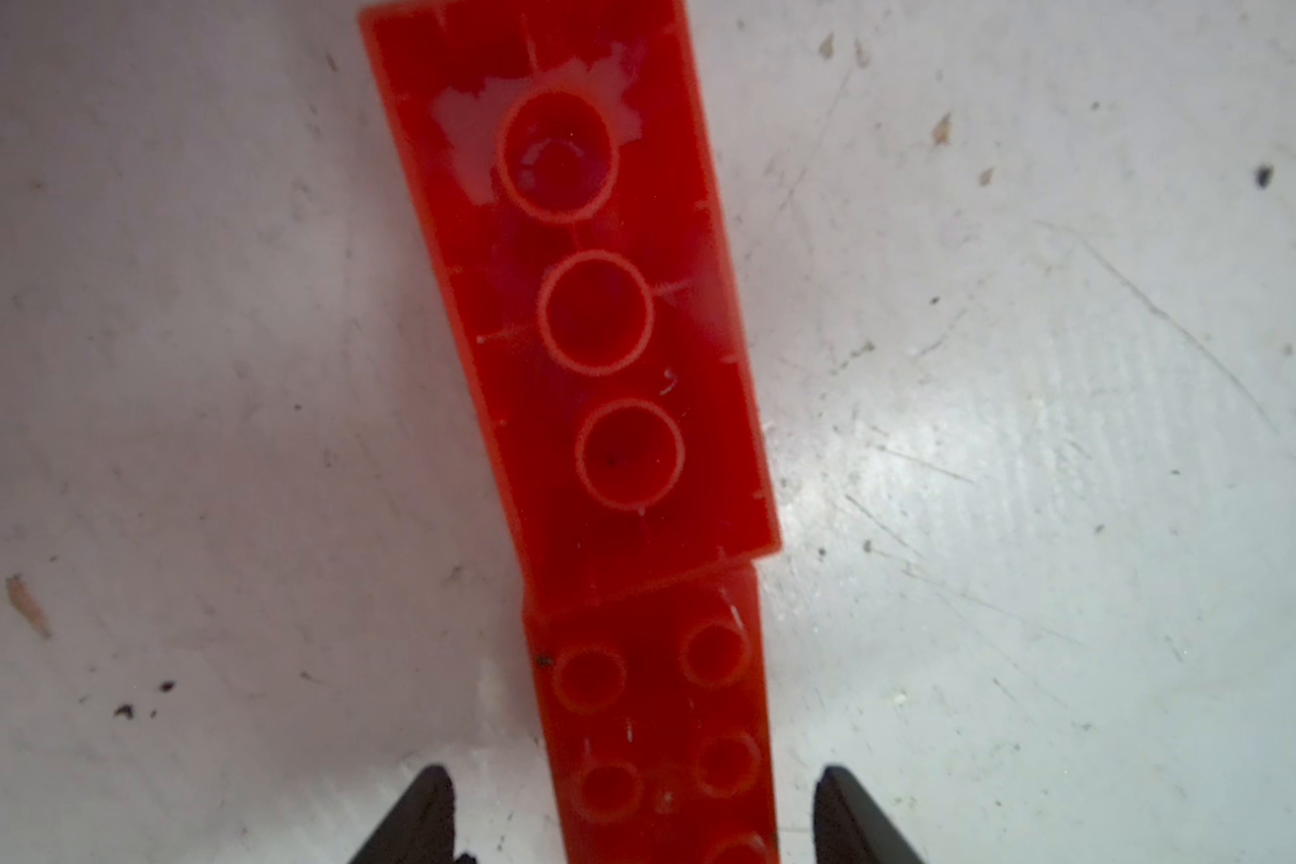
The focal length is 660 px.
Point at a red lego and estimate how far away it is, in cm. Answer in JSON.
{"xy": [540, 93], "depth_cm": 6.7}
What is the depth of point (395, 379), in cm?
9.3
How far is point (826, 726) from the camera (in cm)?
11.7
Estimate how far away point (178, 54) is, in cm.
8.1
